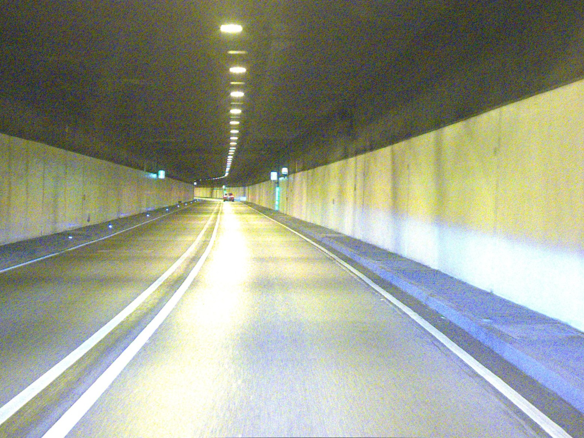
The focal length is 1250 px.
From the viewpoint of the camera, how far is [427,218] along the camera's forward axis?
85.2 ft

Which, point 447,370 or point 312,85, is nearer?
point 447,370

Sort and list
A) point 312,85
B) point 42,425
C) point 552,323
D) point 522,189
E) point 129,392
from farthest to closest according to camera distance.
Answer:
point 312,85
point 522,189
point 552,323
point 129,392
point 42,425

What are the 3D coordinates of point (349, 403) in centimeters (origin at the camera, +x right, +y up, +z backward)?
(42, -134, -914)

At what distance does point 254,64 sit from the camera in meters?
32.0

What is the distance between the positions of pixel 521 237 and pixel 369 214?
73.8 ft

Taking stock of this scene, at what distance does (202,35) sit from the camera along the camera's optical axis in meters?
27.0

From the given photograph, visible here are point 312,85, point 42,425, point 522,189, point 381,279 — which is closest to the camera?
point 42,425

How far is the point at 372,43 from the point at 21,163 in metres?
9.83

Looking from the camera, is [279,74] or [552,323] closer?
[552,323]

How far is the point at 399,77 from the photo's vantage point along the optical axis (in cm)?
3232

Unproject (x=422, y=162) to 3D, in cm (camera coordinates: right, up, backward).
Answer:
(287, 122, -2736)

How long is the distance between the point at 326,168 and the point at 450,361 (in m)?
47.7

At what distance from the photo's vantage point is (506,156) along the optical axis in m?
17.8

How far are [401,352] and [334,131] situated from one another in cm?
4420

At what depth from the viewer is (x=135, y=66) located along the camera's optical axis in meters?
34.4

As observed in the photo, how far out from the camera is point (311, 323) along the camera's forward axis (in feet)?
48.3

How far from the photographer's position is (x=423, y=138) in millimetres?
27390

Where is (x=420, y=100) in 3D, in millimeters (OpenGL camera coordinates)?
(2862, 2621, -27860)

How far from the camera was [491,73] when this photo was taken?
19221 millimetres

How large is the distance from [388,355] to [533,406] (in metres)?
2.82

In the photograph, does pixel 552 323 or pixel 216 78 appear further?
pixel 216 78

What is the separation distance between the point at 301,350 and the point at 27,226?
2180cm
